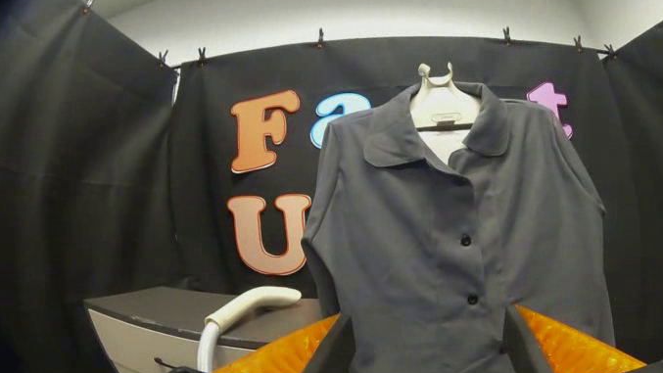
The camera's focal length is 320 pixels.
[INFO] estimated depth of the grey shirt at (450, 251): 386 mm
[INFO] the spot at pixel (591, 101) or the spot at pixel (419, 230) farther away: the spot at pixel (591, 101)
[INFO] the grey shirt at (450, 251) → the spot at pixel (507, 175) length: 150 mm
